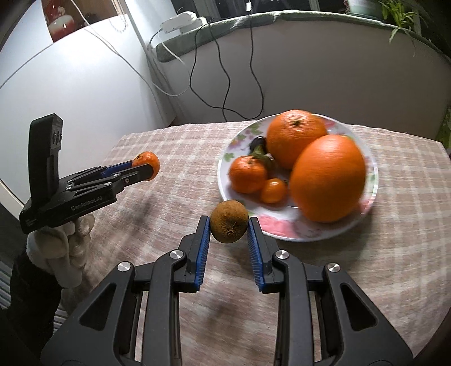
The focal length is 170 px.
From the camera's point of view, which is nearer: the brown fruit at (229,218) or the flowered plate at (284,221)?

Pretty sure it's the brown fruit.

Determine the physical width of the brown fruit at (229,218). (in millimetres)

26 mm, roughly.

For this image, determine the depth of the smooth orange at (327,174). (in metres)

Its depth is about 0.104 m.

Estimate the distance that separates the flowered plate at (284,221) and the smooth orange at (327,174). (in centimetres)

I get 6.1 cm.

